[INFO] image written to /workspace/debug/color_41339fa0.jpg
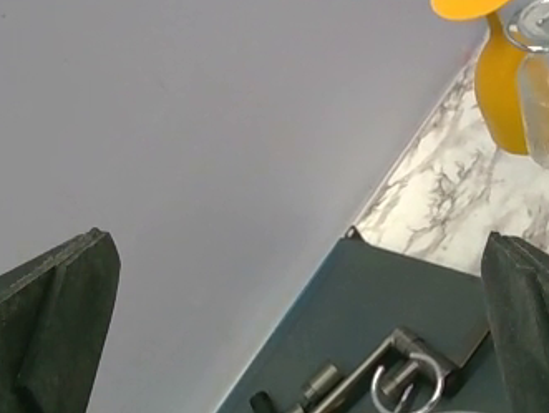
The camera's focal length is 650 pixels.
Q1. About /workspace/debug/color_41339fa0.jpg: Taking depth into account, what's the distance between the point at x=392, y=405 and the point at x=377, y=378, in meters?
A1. 0.032 metres

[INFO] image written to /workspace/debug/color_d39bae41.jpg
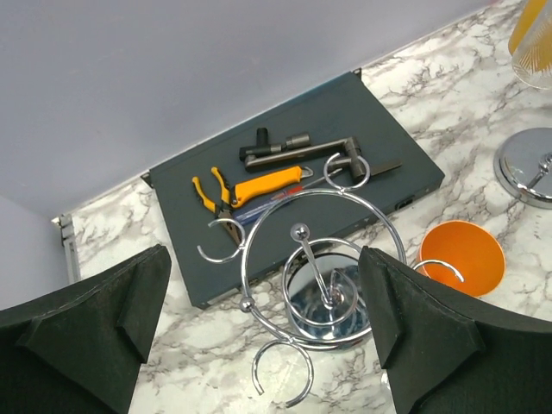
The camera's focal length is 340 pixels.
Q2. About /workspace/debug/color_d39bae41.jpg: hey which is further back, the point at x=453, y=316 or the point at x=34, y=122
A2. The point at x=34, y=122

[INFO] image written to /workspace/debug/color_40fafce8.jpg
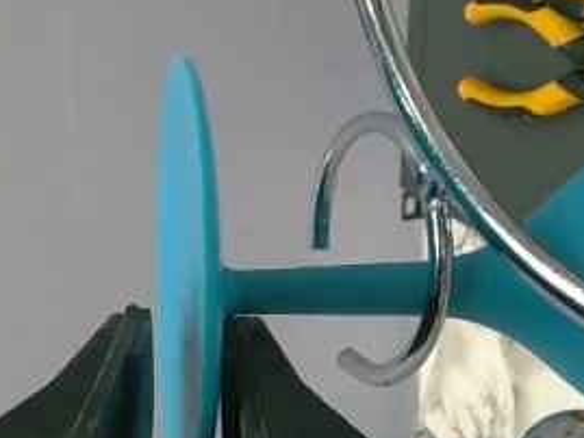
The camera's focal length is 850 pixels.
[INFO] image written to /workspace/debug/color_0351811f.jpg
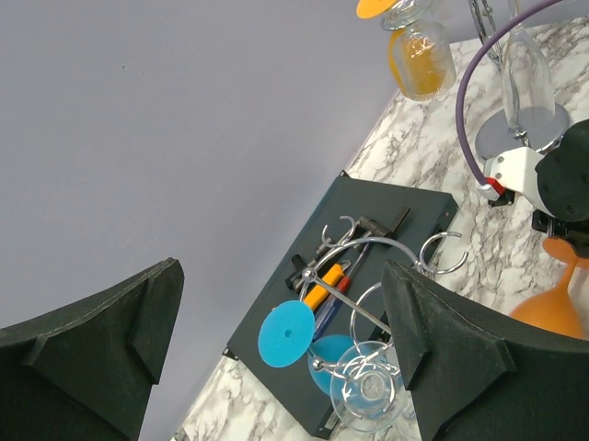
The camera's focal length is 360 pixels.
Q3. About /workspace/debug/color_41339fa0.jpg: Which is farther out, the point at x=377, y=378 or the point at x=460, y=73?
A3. The point at x=460, y=73

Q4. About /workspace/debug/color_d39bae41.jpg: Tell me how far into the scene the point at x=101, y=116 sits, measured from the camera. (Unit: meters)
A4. 0.578 metres

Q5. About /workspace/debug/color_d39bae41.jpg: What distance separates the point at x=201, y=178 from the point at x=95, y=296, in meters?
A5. 0.537 metres

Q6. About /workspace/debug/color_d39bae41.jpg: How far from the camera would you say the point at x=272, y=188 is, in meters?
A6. 0.561 metres

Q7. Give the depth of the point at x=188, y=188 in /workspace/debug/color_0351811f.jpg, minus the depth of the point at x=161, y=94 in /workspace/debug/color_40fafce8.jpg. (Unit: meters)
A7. 0.170 metres

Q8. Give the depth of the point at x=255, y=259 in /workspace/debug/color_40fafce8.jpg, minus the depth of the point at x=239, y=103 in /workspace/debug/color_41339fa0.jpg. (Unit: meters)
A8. -0.152 metres

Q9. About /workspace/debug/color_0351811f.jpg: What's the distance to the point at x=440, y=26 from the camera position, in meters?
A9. 0.439 metres

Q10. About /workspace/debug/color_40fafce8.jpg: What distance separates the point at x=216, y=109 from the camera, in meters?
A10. 0.532 metres

